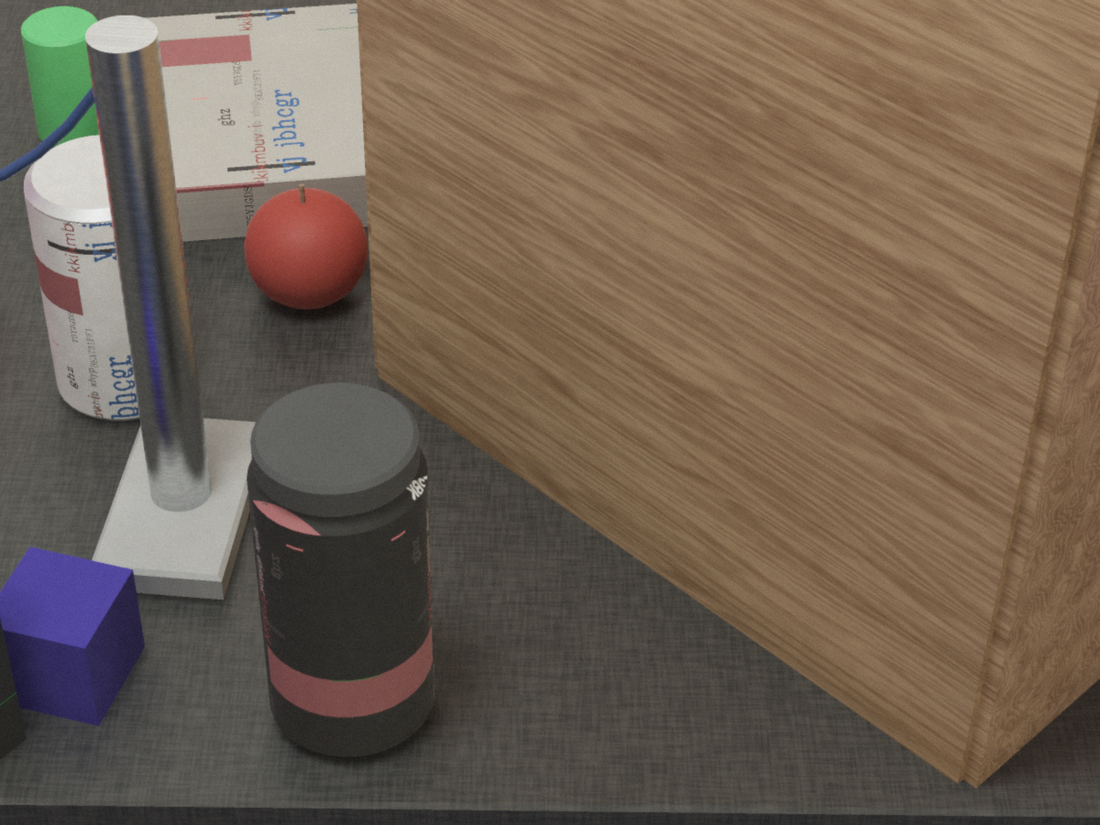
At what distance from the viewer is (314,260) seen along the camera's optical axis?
107.9 cm

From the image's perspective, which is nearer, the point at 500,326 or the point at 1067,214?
the point at 1067,214

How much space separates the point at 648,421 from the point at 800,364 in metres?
0.106

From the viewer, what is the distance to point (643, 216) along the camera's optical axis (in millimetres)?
868

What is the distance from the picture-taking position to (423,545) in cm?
84.4

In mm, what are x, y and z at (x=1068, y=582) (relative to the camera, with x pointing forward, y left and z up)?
(850, -197, -65)

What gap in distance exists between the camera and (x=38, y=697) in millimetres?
906

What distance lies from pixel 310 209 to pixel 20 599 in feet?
0.897

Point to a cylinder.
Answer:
[59,69]

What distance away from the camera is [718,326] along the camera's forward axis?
866 millimetres

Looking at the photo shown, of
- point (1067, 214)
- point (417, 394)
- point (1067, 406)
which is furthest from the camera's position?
point (417, 394)

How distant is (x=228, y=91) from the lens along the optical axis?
3.949 feet

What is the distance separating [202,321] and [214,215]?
0.069 metres

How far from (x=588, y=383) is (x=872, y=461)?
15.7 cm

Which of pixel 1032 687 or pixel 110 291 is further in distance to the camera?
pixel 110 291

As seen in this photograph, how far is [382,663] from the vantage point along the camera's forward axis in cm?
85.9

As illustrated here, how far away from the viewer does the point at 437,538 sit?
993 mm

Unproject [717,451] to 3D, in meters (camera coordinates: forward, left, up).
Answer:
(0.904, -0.068, -0.016)

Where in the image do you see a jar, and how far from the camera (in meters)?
(343,567), 0.820 meters
